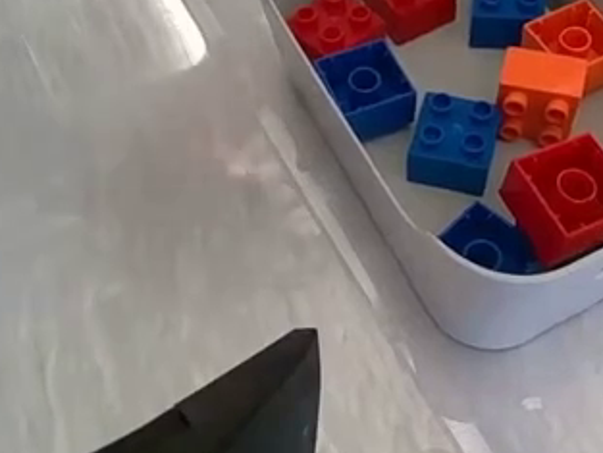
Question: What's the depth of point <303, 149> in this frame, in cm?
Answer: 27.3 cm

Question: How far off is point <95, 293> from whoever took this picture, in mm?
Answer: 254 mm

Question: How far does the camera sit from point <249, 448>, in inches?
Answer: 2.9 in

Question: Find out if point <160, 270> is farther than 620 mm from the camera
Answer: No

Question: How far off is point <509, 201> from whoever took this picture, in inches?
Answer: 8.0 in

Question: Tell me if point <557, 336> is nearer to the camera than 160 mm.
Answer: No

